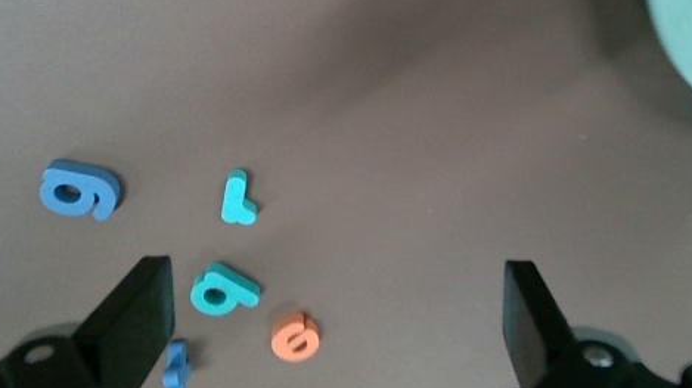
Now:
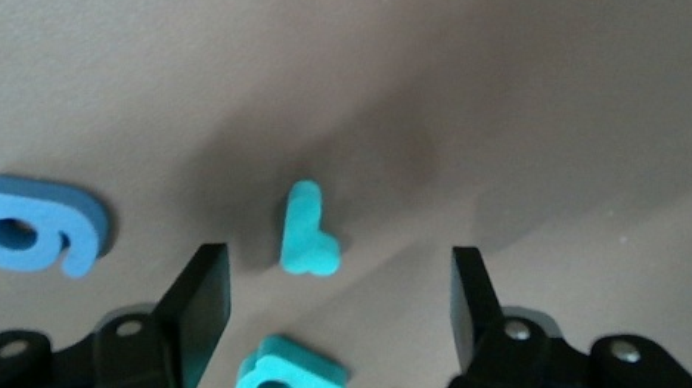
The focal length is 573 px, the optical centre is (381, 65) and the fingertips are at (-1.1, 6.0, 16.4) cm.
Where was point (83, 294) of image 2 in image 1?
[104, 231]
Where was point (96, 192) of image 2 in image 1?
[116, 171]
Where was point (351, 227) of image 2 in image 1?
[266, 195]
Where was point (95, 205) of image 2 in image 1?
[115, 180]
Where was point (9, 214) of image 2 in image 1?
[65, 182]
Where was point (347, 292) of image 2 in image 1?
[262, 236]
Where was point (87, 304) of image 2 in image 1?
[105, 238]
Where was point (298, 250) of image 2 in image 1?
[231, 209]
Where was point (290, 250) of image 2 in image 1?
[226, 209]
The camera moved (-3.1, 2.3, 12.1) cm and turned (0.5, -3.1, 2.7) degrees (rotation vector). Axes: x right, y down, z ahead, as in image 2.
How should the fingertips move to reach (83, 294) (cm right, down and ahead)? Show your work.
Same point in image 1: (104, 231)
Lens distortion: small
Without the rotation = (104, 231) rotated by (-0.5, 3.1, -2.7) degrees = (149, 244)
Disparity in x = 149 - 83 = 66 px
Pixels from centre = 149 - 381 = -232 px
Depth = (focal length * move right - pixels from centre * move ahead) / disparity = (573 * (-3.1) - (-232) * 12.1) / 66 = (-1776.3 - (-2807.2)) / 66 = 1030.9 / 66 = 15.6 cm
Right of the camera = (x - centre x) * depth / focal length = (83 - 381) * 15.6 / 573 = -8.1 cm
Down from the camera = (y - centre y) * depth / focal length = (294 - 65) * 15.6 / 573 = 6.2 cm
From the fingertips = (right, down, depth) - fingertips = (-8.1, 6.2, 15.6) - (-1.1, 6.0, 16.4) = (-7.0, 0.2, -0.8) cm
If I closed now, would that point be between the fingertips? no
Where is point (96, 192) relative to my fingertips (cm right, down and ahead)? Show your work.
Same point in image 1: (116, 171)
Lens distortion: small
Without the rotation = (116, 171) rotated by (-0.5, 3.1, -2.7) degrees = (158, 185)
Disparity in x = 158 - 96 = 62 px
Pixels from centre = 158 - 381 = -223 px
Depth = (focal length * move right - pixels from centre * move ahead) / disparity = (573 * (-3.1) - (-223) * 12.1) / 62 = (-1776.3 - (-2698.3)) / 62 = 922 / 62 = 14.9 cm
Right of the camera = (x - centre x) * depth / focal length = (96 - 381) * 14.9 / 573 = -7.4 cm
Down from the camera = (y - centre y) * depth / focal length = (192 - 65) * 14.9 / 573 = 3.3 cm
From the fingertips = (right, down, depth) - fingertips = (-7.4, 3.3, 14.9) - (-1.1, 6.0, 16.4) = (-6.3, -2.7, -1.5) cm
If I closed now, would that point be between the fingertips? no
